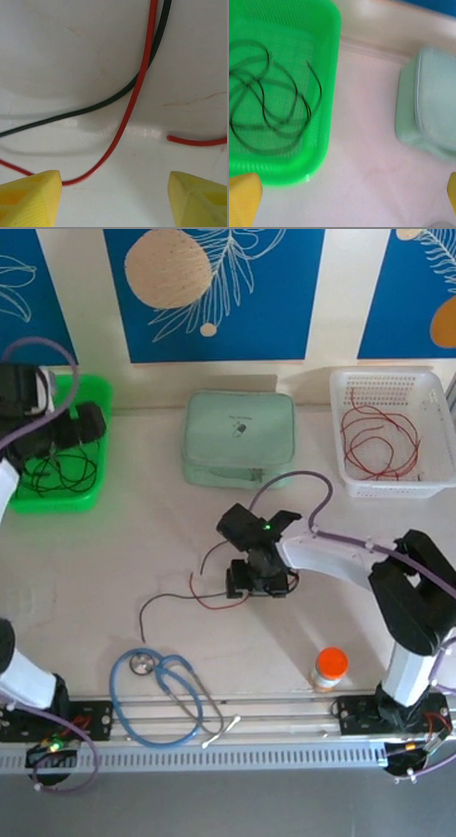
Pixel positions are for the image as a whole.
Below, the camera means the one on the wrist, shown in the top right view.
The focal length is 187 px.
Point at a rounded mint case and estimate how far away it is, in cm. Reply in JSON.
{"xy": [454, 104], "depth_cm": 38.9}
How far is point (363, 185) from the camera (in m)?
0.378
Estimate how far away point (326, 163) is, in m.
0.373
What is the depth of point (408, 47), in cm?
51.3
